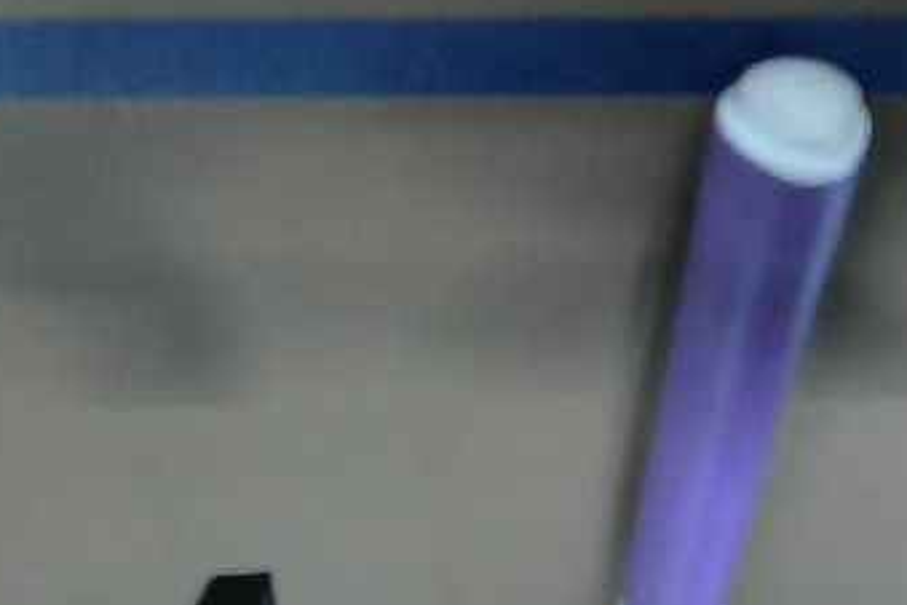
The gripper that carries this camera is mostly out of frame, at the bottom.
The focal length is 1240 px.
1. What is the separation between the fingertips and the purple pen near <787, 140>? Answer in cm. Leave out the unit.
7.0
